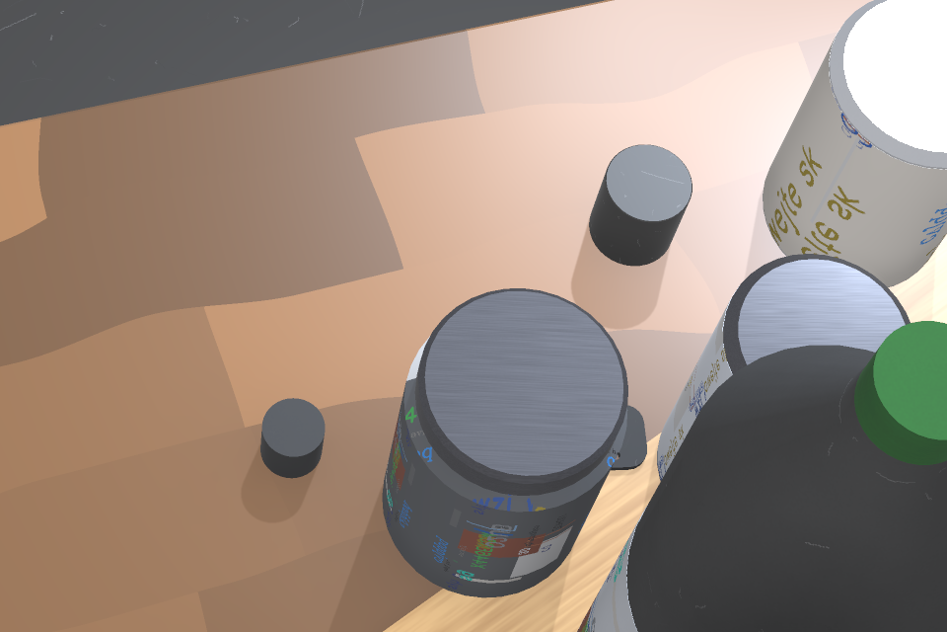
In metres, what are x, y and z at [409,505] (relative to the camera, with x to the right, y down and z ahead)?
(-0.022, 0.065, 0.738)

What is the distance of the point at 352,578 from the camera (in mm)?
784

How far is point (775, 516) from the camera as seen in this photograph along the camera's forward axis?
0.531m

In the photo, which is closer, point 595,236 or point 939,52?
point 939,52

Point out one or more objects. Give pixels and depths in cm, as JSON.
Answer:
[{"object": "can", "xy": [869, 146], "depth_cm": 76.4}, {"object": "cap", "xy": [292, 437], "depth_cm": 78.0}]

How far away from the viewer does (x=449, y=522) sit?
72.0 centimetres

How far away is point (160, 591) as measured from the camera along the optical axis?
774 millimetres

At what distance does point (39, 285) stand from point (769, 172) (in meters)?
0.292

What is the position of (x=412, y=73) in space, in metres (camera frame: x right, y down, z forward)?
(-0.025, -0.100, 0.878)

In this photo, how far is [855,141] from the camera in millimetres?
768

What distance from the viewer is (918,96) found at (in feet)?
2.517

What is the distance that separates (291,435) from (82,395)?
8.4cm

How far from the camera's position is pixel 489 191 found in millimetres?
859

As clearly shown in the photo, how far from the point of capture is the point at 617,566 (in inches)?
25.87

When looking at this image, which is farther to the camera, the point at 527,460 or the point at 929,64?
the point at 929,64

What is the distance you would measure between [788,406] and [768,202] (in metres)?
0.329

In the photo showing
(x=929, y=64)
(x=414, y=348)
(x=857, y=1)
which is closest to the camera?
(x=929, y=64)

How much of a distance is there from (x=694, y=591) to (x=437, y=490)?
0.157 meters
